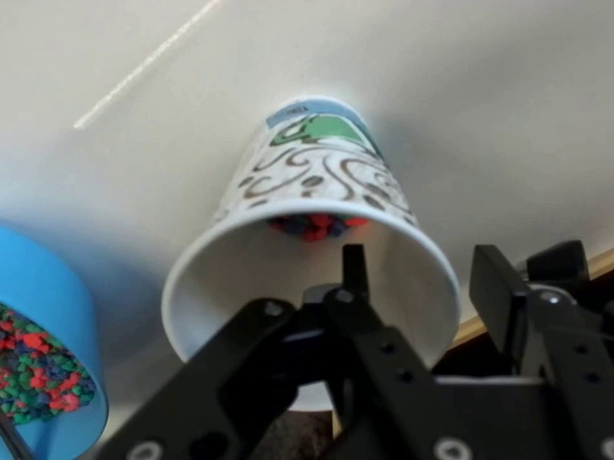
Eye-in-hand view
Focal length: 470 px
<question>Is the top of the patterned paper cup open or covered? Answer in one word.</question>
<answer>Open</answer>
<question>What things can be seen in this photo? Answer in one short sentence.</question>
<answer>There is a patterned white paper cup, a blue container, small red, green and blue pieces, and black gripper parts on a pale surface.</answer>
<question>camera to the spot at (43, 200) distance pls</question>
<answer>25.2 cm</answer>
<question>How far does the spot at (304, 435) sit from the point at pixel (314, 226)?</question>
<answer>16.3 cm</answer>
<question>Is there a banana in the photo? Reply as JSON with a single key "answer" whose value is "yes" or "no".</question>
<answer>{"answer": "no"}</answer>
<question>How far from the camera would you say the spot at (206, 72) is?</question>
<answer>21.1 cm</answer>
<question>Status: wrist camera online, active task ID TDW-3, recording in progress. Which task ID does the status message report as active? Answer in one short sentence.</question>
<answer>The active task ID is TDW-3.</answer>
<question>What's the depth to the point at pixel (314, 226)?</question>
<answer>23.5 cm</answer>
